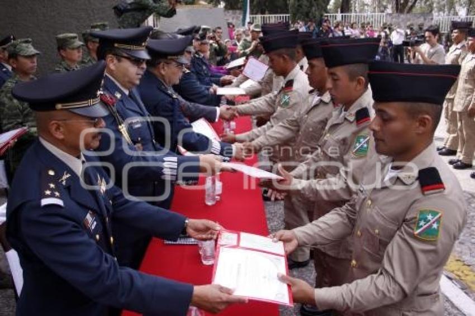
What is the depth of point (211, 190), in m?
3.164
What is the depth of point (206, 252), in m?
2.340
